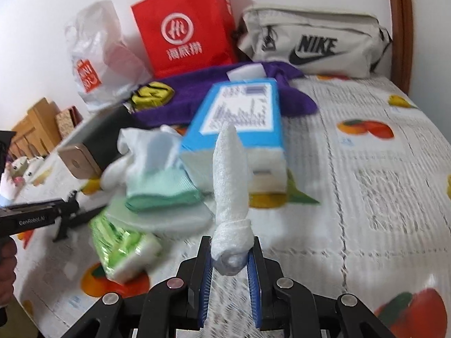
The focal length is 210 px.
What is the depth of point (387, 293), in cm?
10.7
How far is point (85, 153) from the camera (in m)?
0.244
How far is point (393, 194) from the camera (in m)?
0.162
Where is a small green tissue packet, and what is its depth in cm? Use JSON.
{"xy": [125, 253], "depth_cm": 15.1}
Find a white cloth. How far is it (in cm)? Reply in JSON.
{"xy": [234, 236], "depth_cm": 10.1}
